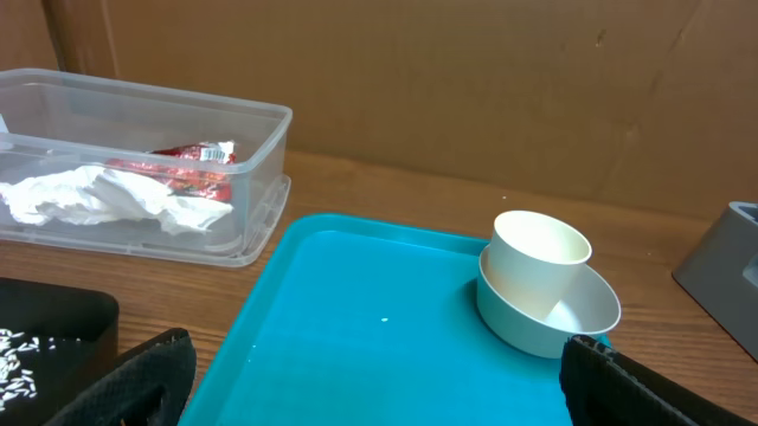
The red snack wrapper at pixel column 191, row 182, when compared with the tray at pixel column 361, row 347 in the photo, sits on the left.
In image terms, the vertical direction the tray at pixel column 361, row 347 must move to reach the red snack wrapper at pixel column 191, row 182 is up.
